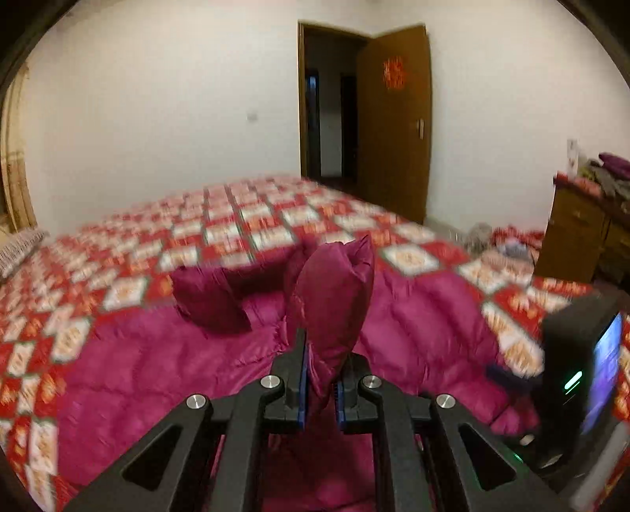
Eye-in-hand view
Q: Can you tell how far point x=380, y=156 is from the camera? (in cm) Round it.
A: 220 centimeters
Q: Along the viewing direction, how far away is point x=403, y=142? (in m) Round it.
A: 1.89 meters
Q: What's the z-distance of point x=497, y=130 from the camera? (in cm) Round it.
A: 112 centimeters
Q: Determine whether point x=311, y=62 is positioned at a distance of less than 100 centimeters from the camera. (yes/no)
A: no
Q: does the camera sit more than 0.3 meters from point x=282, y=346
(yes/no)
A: no
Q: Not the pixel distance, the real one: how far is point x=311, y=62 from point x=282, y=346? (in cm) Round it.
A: 413 centimeters
